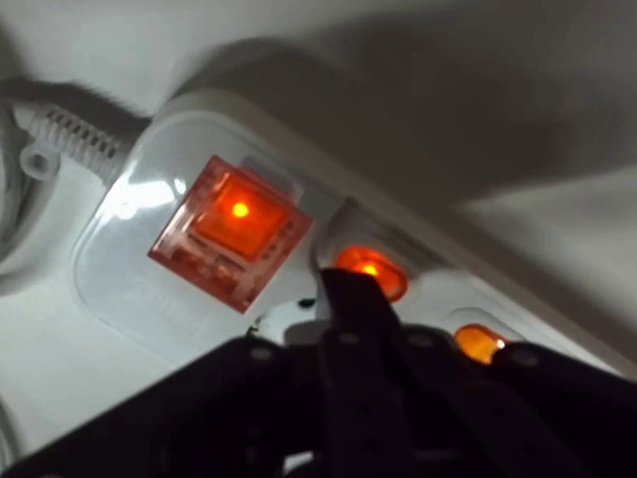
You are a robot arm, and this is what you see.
1. depth from camera for the large square switch located at (x=241, y=217)
approximately 167 millimetres
2. depth from camera for the surface at (x=245, y=292)
approximately 176 millimetres
3. depth from camera for the surface at (x=259, y=431)
approximately 122 millimetres
4. depth from camera for the surface at (x=578, y=158)
approximately 212 millimetres
5. depth from camera for the surface at (x=102, y=417)
approximately 97 millimetres
6. depth from camera for the surface at (x=230, y=152)
approximately 160 millimetres
7. Please report the distance between the lens and the surface at (x=194, y=83).
approximately 193 millimetres
